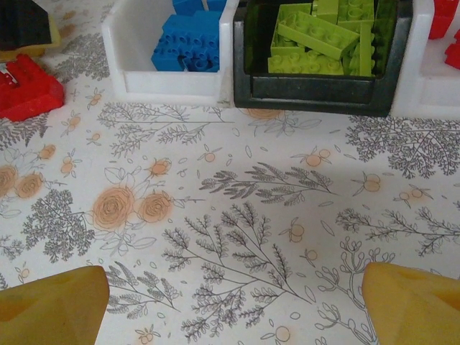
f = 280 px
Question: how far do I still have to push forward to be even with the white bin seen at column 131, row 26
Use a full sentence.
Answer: Along where the gripper points, the separation between its tips and the white bin seen at column 131, row 26 is 0.235 meters.

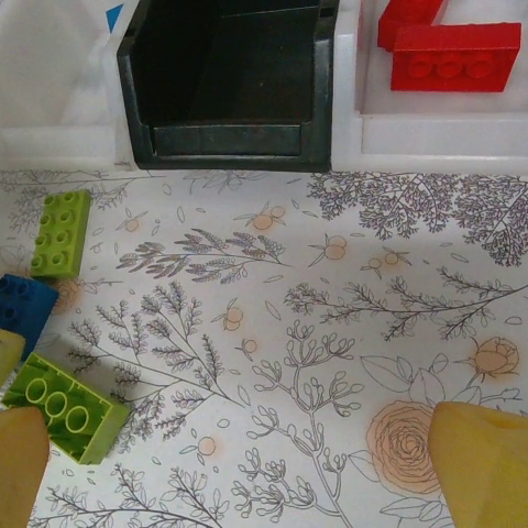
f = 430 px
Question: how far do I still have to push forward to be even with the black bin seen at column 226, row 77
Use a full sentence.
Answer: Along where the gripper points, the separation between its tips and the black bin seen at column 226, row 77 is 0.275 meters.

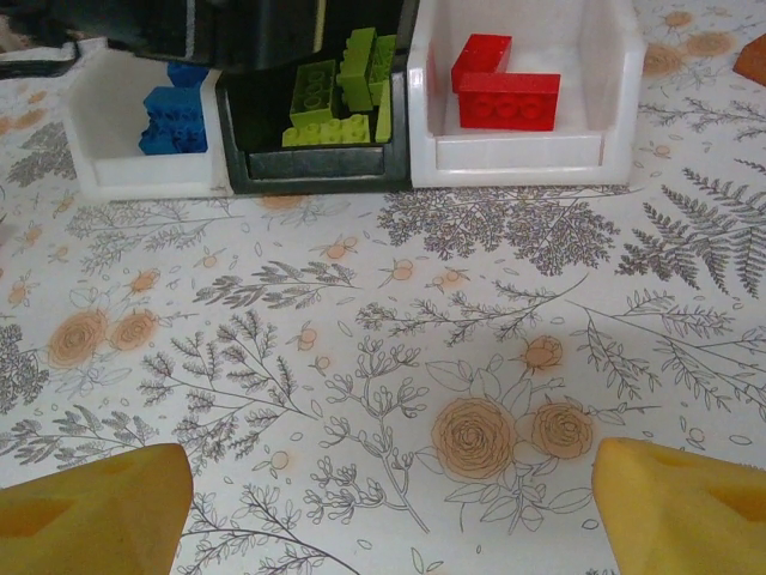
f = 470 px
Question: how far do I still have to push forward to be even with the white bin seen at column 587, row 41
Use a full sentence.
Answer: Along where the gripper points, the separation between its tips and the white bin seen at column 587, row 41 is 0.292 meters.

